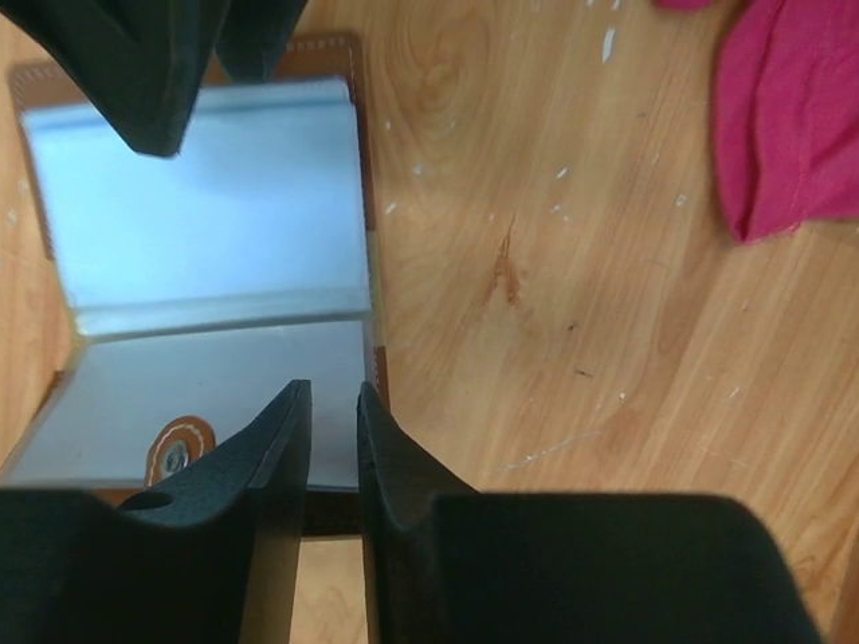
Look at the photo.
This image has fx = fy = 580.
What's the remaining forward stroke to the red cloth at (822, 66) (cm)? 8.1 centimeters.
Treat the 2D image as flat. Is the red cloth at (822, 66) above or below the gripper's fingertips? Above.
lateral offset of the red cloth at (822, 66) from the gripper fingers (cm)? Right by 14.1 centimeters.
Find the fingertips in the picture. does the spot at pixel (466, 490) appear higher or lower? Lower.
